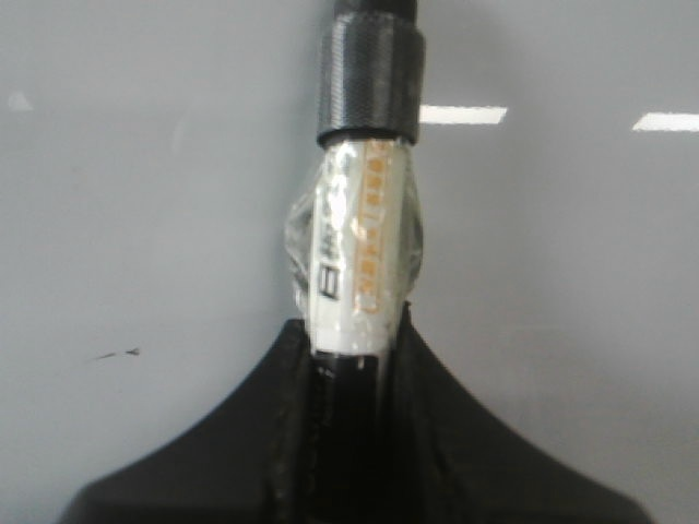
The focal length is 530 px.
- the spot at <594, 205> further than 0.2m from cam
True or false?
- false
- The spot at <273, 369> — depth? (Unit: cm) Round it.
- approximately 9cm
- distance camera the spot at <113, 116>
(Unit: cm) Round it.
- approximately 12cm
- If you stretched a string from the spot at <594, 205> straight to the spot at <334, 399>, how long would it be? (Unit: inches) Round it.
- approximately 3in
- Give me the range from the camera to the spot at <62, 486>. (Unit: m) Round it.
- approximately 0.13m
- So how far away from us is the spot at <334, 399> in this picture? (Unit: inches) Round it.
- approximately 4in
